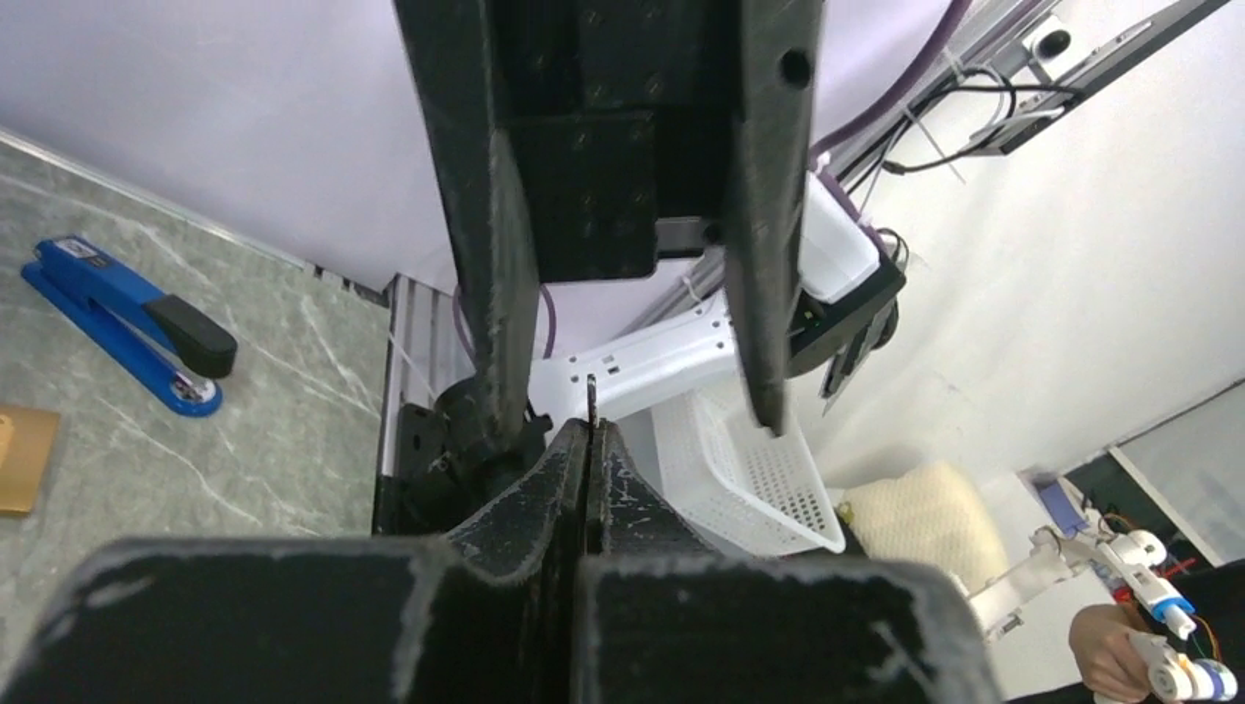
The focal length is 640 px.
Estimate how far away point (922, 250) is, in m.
1.13
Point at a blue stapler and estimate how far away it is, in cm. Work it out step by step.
Position in the image: (122, 311)
Opposite edges: (106, 350), (159, 290)
Size in the image = √((159 - 106)² + (350 - 290)²) = 80 px
Physical size ≈ 5.7 cm
Depth = focal length · physical size / size in the image = 640 · 5.7 / 80 = 45.6 cm
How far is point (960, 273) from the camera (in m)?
1.21
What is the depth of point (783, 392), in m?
0.13
